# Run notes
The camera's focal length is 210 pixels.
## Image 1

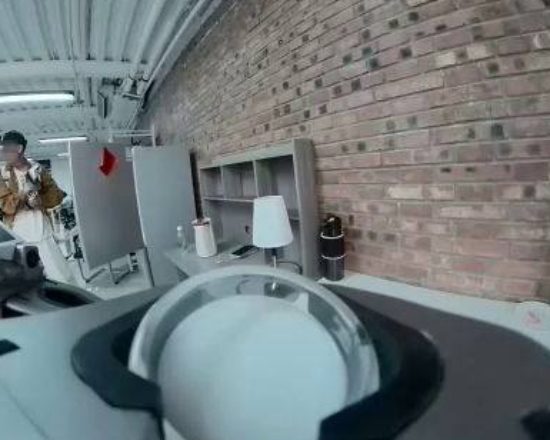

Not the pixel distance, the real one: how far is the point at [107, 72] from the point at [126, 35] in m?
Approximately 0.73m.
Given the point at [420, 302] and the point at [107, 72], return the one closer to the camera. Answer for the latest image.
Going with the point at [420, 302].
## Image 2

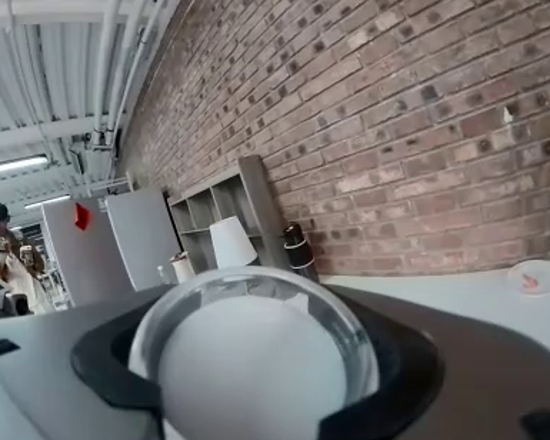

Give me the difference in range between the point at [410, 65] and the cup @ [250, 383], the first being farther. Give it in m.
That's about 0.36m.
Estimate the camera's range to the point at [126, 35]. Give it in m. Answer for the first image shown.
It's roughly 1.47m from the lens.
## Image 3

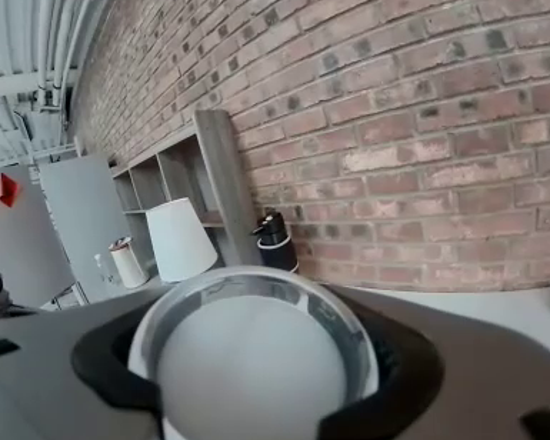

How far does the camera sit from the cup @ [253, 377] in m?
Somewhere near 0.09m.
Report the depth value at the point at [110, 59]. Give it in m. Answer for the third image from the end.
The camera is 1.82m from the point at [110, 59].
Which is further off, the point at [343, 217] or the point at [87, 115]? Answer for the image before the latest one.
The point at [87, 115] is more distant.
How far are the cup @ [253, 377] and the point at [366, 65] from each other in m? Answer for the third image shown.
Estimated: 0.51m.
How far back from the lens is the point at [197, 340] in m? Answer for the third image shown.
Maybe 0.10m.
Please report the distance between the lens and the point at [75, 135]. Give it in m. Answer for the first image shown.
Approximately 3.73m.
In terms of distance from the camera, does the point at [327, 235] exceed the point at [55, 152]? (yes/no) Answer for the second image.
no
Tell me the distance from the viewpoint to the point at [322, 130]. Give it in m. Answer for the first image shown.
Looks like 0.87m.
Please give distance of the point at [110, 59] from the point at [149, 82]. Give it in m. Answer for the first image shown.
roughly 0.69m
